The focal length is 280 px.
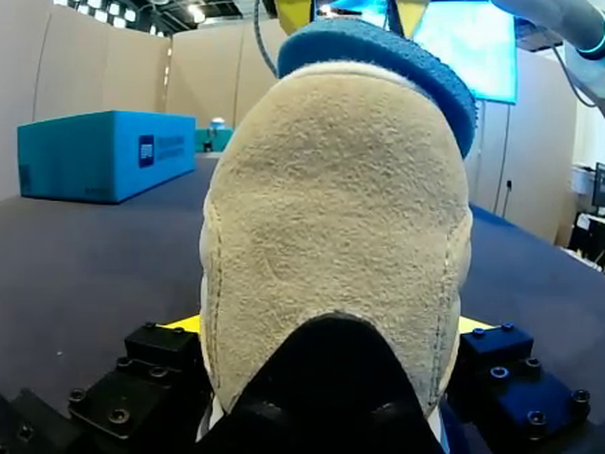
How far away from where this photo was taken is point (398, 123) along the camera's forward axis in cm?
6.4

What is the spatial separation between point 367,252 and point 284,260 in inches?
0.77

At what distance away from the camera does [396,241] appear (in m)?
0.065

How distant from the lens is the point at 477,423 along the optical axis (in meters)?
0.057

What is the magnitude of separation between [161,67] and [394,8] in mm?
2975

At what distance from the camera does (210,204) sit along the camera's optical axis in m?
0.076

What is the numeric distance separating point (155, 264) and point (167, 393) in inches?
7.10

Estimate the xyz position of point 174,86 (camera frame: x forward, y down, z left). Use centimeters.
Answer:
(233.2, -133.4, 129.3)

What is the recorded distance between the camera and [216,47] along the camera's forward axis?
7.041ft

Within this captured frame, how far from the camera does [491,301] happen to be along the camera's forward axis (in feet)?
0.587

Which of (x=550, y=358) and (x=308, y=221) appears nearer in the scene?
(x=308, y=221)

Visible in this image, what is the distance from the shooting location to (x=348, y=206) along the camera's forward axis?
66mm

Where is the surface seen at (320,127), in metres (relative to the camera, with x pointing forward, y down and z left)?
(0.066, -0.024, -0.004)

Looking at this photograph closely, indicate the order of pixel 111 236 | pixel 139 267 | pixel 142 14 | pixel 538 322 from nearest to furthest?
pixel 538 322, pixel 139 267, pixel 111 236, pixel 142 14

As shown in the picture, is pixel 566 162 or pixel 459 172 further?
pixel 566 162

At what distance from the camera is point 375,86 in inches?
2.52

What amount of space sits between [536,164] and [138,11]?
258.79 inches

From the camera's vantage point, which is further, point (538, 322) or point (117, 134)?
point (117, 134)

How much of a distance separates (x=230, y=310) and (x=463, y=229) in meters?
0.065

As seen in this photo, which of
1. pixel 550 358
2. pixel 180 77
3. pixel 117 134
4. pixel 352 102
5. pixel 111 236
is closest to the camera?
pixel 352 102

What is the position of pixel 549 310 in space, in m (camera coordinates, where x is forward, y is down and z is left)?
(0.156, 0.074, -0.195)

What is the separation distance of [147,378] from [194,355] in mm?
21

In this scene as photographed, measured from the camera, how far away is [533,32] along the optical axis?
1836 millimetres
